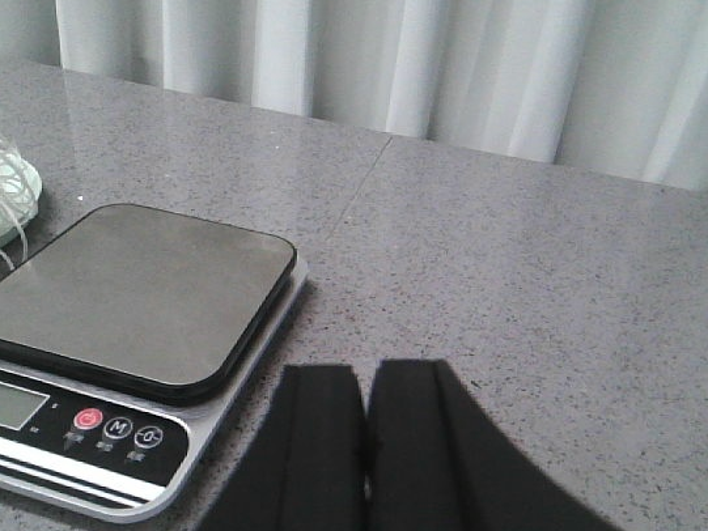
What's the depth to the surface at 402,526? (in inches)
Estimated at 3.2 inches.

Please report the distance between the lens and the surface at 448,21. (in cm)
The depth is 63.5 centimeters.

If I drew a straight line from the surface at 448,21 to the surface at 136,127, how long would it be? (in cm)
Just about 32.5 centimeters.

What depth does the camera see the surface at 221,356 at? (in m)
Close to 0.313 meters.

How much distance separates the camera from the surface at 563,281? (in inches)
18.6 inches.

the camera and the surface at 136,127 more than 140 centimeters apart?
Nope.

